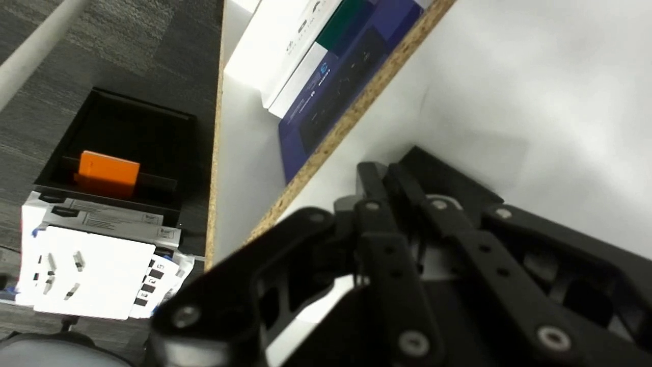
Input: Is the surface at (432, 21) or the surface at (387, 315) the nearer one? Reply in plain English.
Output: Looks like the surface at (387, 315).
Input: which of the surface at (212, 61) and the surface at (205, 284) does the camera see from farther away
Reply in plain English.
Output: I think the surface at (212, 61).
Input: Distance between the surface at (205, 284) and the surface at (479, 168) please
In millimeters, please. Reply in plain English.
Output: Around 137mm, point to point.
